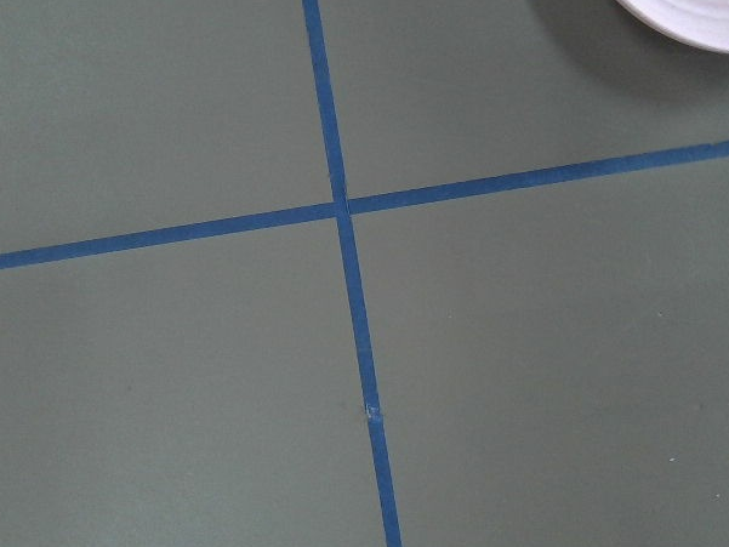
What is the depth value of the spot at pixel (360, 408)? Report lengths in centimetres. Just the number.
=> 36.8
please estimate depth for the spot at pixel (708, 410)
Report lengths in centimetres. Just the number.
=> 35.5
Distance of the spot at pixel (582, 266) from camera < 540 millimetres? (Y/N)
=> Y.
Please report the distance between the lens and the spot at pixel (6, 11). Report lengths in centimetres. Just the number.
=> 36.9
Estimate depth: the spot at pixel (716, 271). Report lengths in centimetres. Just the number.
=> 35.1
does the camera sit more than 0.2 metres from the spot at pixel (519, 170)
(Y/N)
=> Y.
